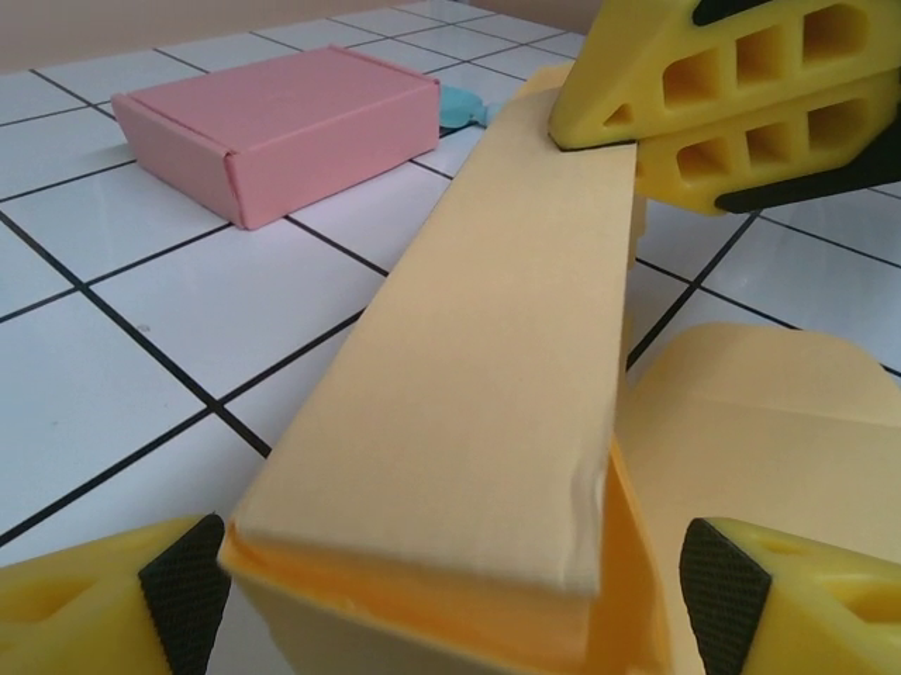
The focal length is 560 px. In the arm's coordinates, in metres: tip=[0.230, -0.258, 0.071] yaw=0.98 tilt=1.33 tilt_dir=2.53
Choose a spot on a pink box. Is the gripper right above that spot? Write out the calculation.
Pink box: pixel (261, 139)
Spot straight below the gripper: (456, 543)
Error right in the picture ≈ -0.089 m
Error up in the picture ≈ 0.216 m
Picture right, in the arm's axes = (cos(yaw), sin(yaw)) = (cos(0.98), sin(0.98)) = (0.557, 0.830)
Picture up, in the arm's axes = (-sin(yaw), cos(yaw)) = (-0.830, 0.557)
Move = error right × picture right + error up × picture up = -0.089 × (0.557, 0.830) + 0.216 × (-0.830, 0.557) = (-0.229, 0.046) m
New position = tip + move = (0.230, -0.258) + (-0.229, 0.046) = (0.001, -0.212) m
Distance to move = √((-0.229)² + 0.046²) = 0.234 m
Lined up (within 0.02 m)? 0.234 ≥ 0.02, so no
